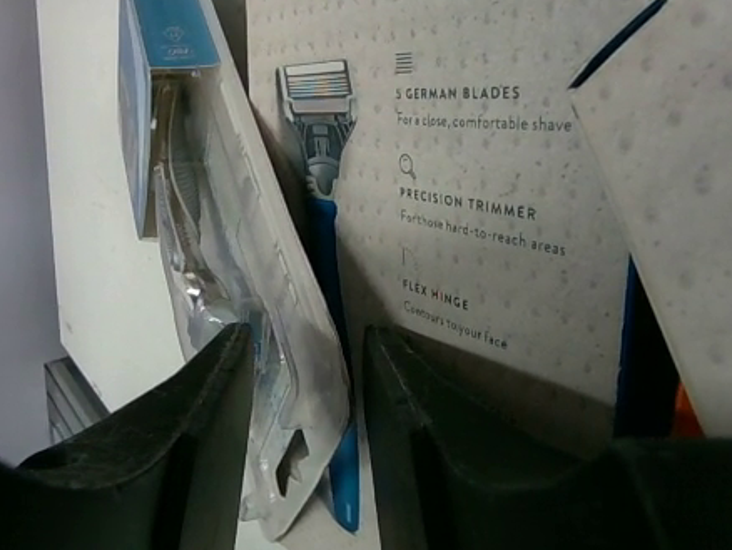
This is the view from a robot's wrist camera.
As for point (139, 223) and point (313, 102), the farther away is point (139, 223).
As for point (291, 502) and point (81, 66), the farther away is point (81, 66).
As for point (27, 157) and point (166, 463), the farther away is point (27, 157).
